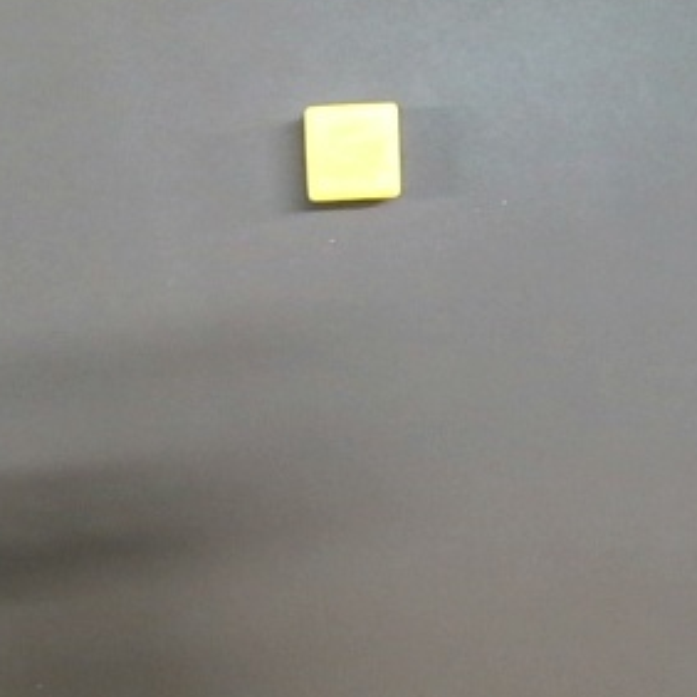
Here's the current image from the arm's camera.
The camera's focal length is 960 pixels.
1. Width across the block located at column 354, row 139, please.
5.1 centimeters.
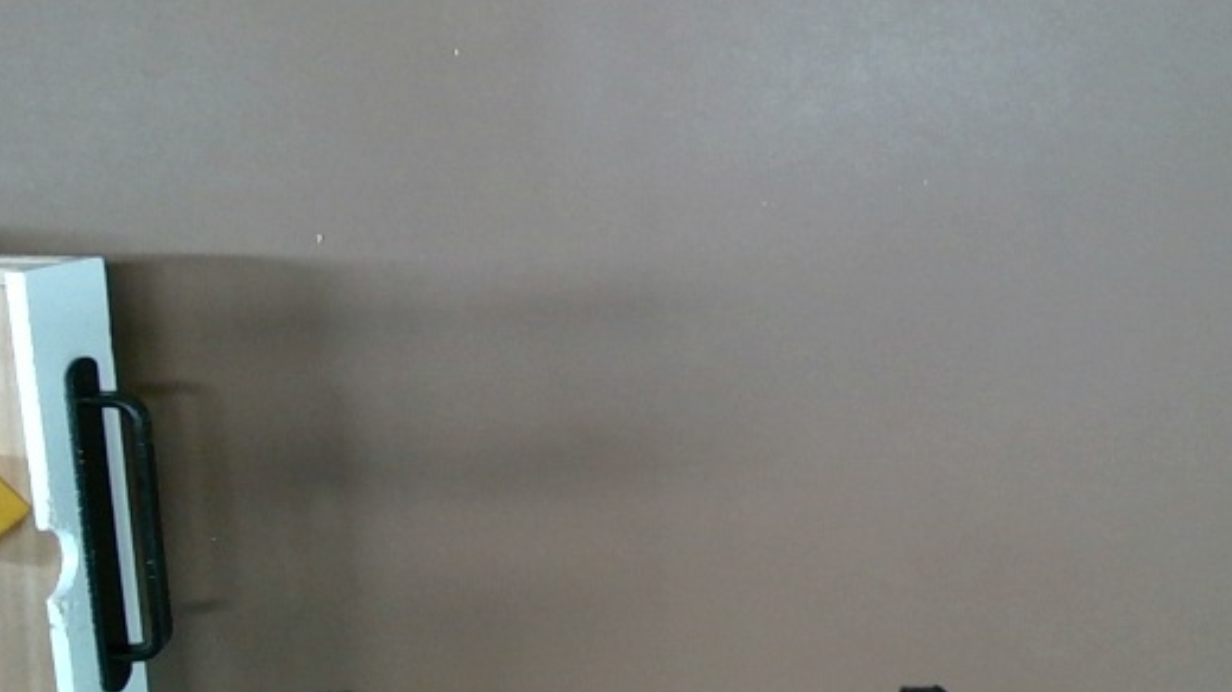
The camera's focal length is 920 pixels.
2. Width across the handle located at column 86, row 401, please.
4.4 centimeters.
